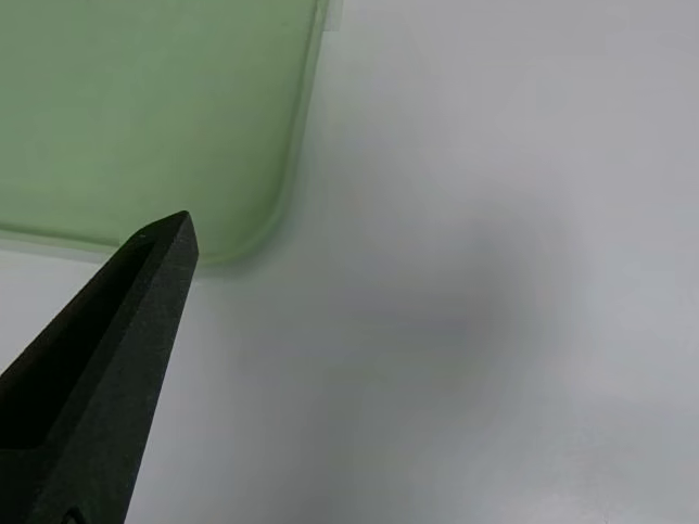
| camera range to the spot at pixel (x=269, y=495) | 26.4 centimetres |
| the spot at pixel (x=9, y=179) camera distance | 30.5 centimetres |
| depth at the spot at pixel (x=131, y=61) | 30.9 centimetres |
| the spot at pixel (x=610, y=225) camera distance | 26.6 centimetres |
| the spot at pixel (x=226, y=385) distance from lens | 27.5 centimetres |
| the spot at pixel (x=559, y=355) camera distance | 25.9 centimetres |
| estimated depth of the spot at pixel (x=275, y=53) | 30.0 centimetres |
